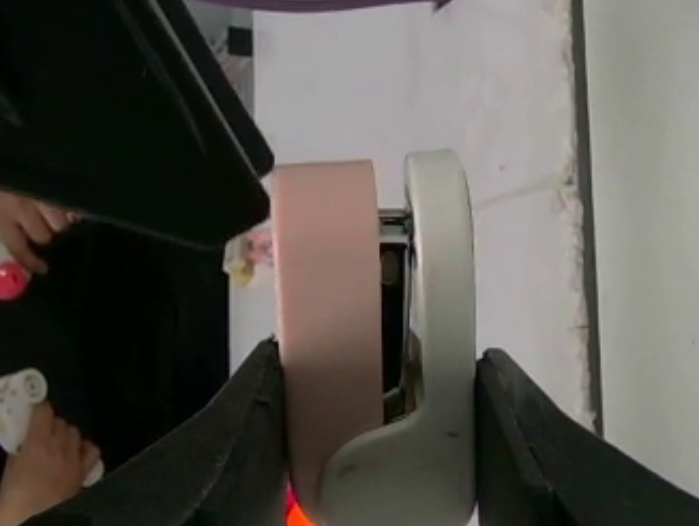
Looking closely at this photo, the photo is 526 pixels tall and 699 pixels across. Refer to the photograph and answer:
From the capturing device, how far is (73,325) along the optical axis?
0.946m

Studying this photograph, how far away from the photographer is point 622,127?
13.71 inches

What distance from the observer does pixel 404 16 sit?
53.7 cm

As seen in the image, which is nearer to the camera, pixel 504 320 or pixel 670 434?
pixel 670 434

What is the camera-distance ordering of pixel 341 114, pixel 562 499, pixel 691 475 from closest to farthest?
pixel 562 499 < pixel 691 475 < pixel 341 114

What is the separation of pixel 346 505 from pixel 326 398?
0.019 meters

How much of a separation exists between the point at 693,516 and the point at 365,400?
0.064 m

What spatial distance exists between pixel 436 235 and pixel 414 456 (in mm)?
35

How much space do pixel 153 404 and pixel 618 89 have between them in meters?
0.736

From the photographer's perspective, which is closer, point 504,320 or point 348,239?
point 348,239

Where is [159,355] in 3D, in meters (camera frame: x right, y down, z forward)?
(-0.214, 0.104, 0.975)

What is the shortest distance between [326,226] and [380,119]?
455 mm

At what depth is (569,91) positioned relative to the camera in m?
0.375

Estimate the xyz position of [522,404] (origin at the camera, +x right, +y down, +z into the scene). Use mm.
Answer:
(23, 19, 112)

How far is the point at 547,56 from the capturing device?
0.391 m

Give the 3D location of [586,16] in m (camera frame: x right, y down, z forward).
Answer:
(0.107, -0.111, 0.371)

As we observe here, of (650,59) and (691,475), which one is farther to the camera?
(650,59)

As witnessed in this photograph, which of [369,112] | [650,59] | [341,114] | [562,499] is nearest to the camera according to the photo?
[562,499]

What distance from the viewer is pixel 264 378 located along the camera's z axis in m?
0.127

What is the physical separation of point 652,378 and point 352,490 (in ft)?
0.750

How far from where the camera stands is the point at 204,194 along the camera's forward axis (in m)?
0.127

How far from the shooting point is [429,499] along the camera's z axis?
0.447 feet

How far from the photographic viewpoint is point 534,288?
39.9 cm
